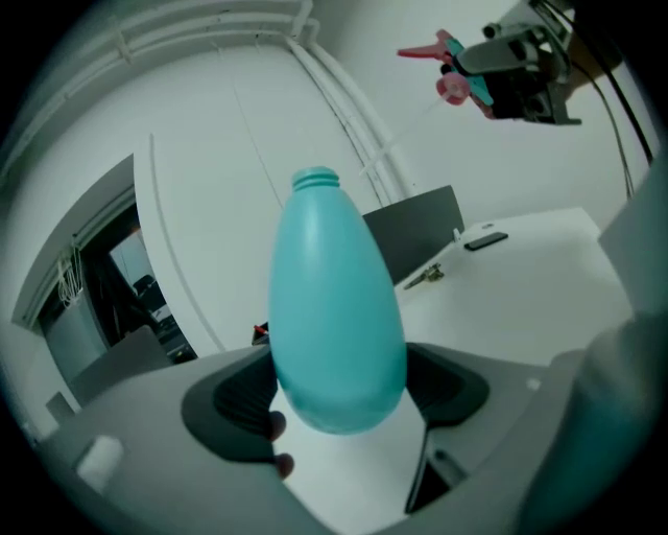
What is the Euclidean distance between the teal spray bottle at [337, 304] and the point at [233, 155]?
30.2 in
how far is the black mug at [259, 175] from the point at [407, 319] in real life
This image doesn't seem to have a black mug in it.
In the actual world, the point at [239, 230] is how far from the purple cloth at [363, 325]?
I don't see any purple cloth in this image.
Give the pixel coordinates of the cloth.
No cloth in view, so I can't say.
